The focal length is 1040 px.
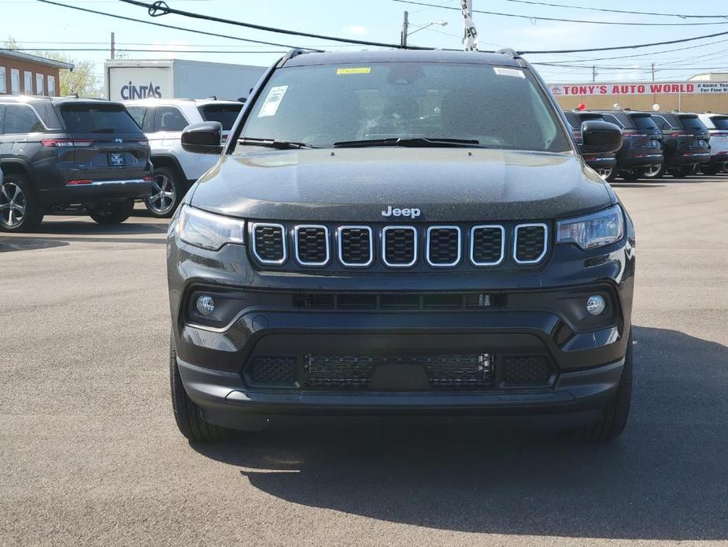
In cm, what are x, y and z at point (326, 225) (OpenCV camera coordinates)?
(-13, -17, 371)

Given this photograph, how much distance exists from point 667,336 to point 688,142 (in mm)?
23370

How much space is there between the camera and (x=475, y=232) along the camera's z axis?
3695 millimetres

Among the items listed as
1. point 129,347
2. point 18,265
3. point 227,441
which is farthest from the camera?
point 18,265

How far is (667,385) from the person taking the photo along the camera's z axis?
18.3 ft

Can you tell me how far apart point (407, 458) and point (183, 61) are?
23799 mm

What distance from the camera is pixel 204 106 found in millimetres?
16812

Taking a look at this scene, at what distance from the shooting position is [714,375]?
19.1 ft

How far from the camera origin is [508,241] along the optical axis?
3.70m

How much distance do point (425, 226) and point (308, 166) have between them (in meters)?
0.78

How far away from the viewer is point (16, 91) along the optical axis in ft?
218

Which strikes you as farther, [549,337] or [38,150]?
[38,150]

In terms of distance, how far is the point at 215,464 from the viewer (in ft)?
14.0

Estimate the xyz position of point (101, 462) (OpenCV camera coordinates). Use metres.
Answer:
(-1.08, 0.78, 4.29)

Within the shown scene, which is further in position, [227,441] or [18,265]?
[18,265]

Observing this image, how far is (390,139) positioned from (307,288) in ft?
4.90

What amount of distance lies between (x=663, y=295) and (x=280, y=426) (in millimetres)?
5699

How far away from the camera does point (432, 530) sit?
3.54m

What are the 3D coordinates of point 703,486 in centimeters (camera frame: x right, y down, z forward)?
(130, 81, 397)

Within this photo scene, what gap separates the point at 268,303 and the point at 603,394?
1279 millimetres

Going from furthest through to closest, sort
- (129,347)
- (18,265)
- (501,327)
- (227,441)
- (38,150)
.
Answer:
(38,150)
(18,265)
(129,347)
(227,441)
(501,327)

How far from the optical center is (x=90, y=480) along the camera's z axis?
4.06 m

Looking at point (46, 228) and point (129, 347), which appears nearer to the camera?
point (129, 347)
